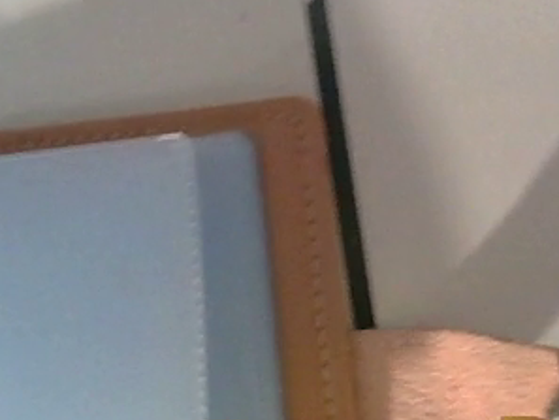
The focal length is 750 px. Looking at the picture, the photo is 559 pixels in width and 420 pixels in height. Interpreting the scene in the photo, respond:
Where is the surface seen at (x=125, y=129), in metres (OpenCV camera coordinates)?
(-0.027, -0.014, 0.133)

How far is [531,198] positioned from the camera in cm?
12.3

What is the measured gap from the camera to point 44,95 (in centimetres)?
13.7

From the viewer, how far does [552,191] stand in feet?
0.402

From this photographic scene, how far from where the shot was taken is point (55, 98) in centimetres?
13.7

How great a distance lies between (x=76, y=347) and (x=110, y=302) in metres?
0.010

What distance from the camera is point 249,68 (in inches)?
5.15

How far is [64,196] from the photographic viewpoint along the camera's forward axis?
0.132 m

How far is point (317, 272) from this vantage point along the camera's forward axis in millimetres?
127

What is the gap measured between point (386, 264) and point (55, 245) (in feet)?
0.188

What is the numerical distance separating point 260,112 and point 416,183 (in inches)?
1.16

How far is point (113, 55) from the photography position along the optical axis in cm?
13.5

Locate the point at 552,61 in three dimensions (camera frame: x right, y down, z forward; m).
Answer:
(0.047, -0.025, 0.122)

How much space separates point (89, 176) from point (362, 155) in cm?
4.7

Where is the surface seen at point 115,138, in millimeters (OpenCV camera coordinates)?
(-28, -13, 133)

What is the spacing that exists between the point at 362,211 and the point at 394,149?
1.2cm

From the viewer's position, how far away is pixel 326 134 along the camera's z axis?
0.422ft
